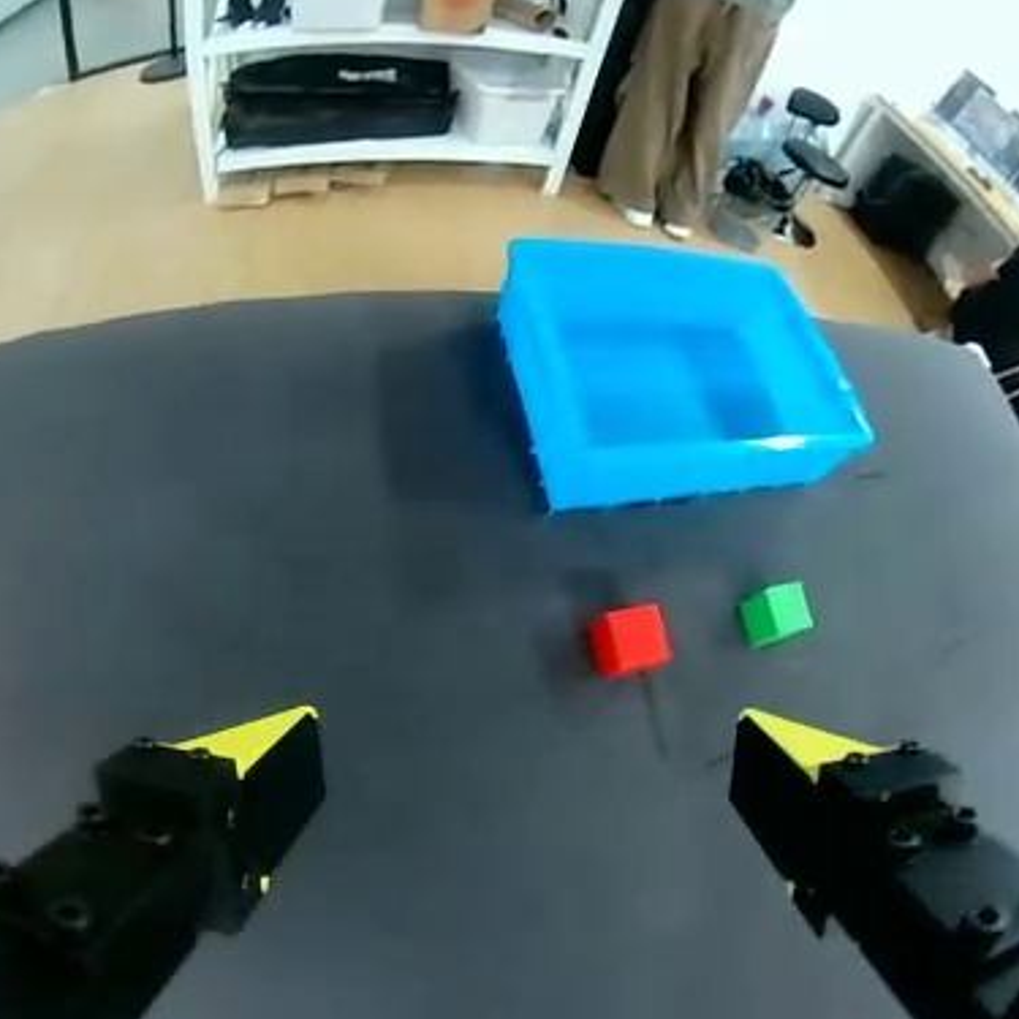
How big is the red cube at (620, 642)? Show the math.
Real size: about 4.1 cm
Endpoints: (591, 647), (669, 634)
Size in pixels = sqrt((669 - 591)^2 + (647 - 634)^2) = 79 px
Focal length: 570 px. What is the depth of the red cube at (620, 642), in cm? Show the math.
Distance from the camera = focal length * real size / size in pixels = 570 * 4.1 / 79 = 29.6 cm
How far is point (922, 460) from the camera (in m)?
0.451
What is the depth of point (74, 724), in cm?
21.1
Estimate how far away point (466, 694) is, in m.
0.277
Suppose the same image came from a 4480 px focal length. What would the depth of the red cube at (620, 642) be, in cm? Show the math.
Distance from the camera = focal length * real size / size in pixels = 4480 * 4.1 / 79 = 232.5 cm
